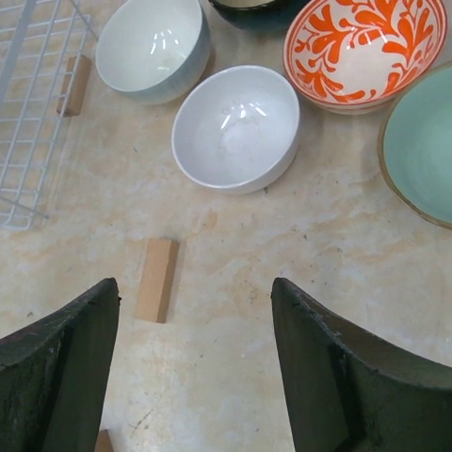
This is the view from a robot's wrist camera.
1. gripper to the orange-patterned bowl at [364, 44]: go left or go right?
right
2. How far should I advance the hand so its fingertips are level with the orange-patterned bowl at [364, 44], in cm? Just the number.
25.9
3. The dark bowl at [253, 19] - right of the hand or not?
yep
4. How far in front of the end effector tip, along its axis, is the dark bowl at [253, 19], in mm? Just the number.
284
